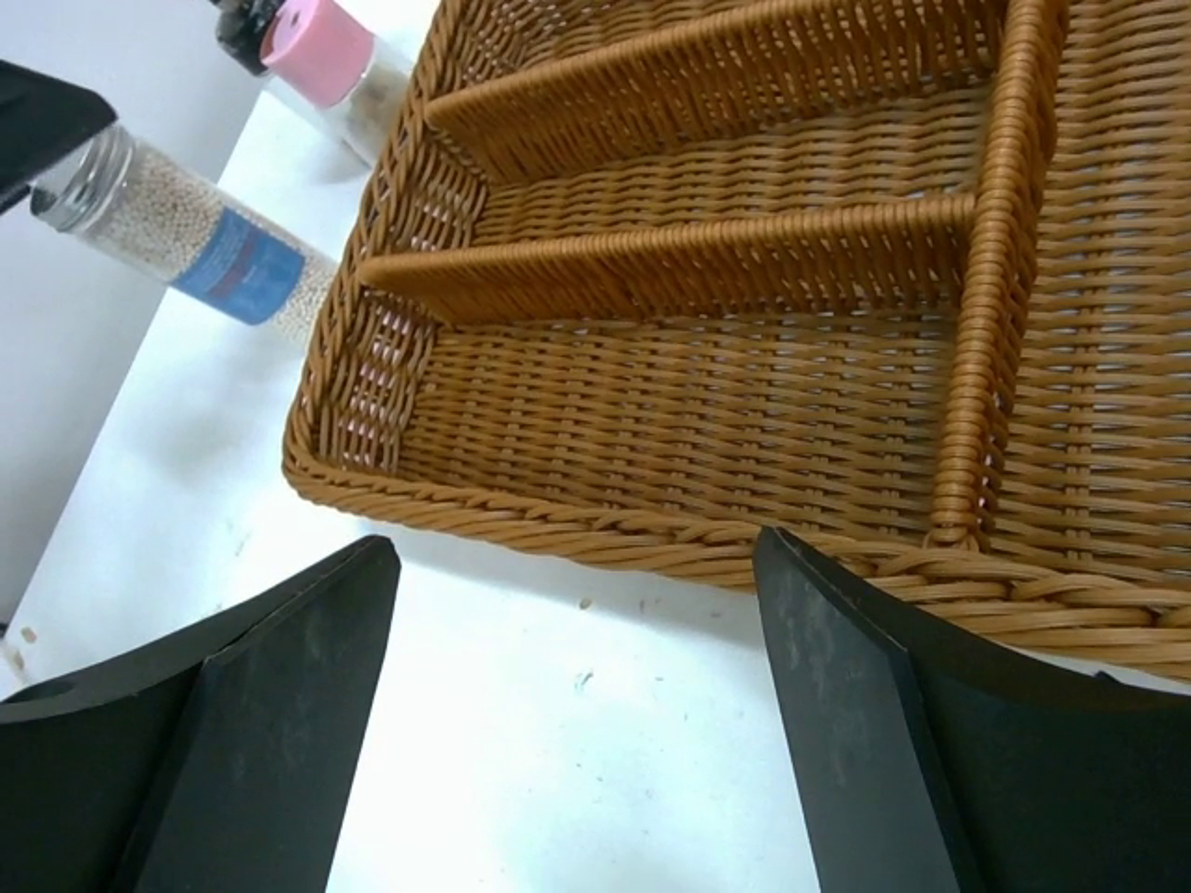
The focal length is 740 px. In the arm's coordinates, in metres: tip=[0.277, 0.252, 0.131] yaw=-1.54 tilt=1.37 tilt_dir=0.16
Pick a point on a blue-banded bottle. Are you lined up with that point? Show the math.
Blue-banded bottle: pixel (187, 233)
Spot straight below the gripper: (774, 637)
Error right in the picture ≈ -0.240 m
Error up in the picture ≈ 0.213 m
Picture right, in the arm's axes = (cos(yaw), sin(yaw)) = (cos(-1.54), sin(-1.54)) = (0.031, -1.000)
Picture up, in the arm's axes = (-sin(yaw), cos(yaw)) = (1.000, 0.031)
Move = error right × picture right + error up × picture up = -0.240 × (0.031, -1.000) + 0.213 × (1.000, 0.031) = (0.206, 0.247) m
Target = tip + move = (0.277, 0.252) + (0.206, 0.247) = (0.483, 0.499) m
Length of the move = √(0.206² + 0.247²) = 0.322 m
Lined up (within 0.02 m)? 0.322 ≥ 0.02, so no
